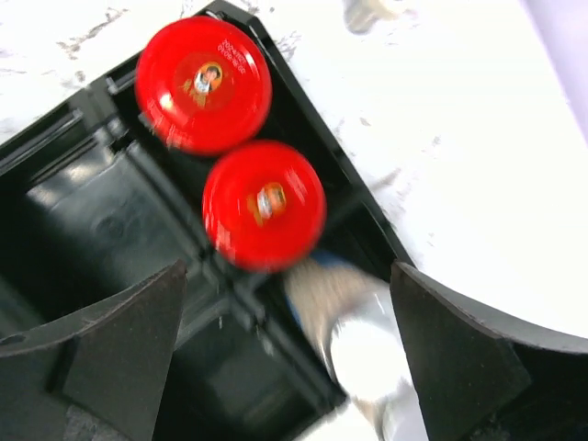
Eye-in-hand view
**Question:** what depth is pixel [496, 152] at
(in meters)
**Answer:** 0.377 m.

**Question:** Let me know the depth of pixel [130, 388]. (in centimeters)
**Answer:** 9.8 cm.

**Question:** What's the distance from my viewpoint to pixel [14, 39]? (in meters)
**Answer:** 0.273 m.

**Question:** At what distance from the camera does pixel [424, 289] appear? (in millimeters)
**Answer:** 112 mm.

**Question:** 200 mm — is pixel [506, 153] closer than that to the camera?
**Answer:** No.

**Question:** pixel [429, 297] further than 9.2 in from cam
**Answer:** No.

